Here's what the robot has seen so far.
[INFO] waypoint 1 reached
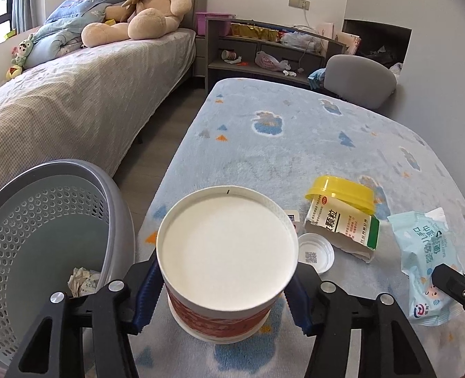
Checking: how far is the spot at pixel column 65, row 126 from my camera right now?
~16.5 inches
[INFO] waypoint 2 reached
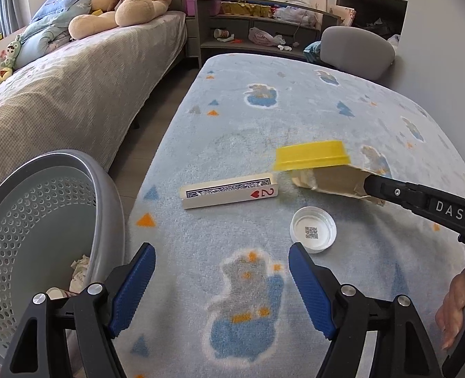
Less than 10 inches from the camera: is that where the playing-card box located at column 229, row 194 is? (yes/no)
yes
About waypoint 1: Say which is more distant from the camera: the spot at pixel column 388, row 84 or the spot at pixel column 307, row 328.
the spot at pixel column 388, row 84
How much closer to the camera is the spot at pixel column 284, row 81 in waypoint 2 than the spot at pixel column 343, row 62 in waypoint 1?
11.6 inches
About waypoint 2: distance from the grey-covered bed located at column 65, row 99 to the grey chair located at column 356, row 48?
~40.5 inches
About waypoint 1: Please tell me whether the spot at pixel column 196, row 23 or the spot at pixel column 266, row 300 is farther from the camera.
the spot at pixel column 196, row 23
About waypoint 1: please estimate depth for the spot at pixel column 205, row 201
~3.6 inches
